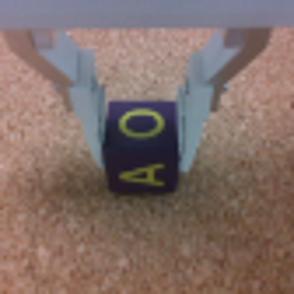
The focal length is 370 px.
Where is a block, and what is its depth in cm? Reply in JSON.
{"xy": [141, 148], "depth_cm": 16.8}
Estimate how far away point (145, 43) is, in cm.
28.1
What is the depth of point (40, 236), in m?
0.177
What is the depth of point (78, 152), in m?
0.212
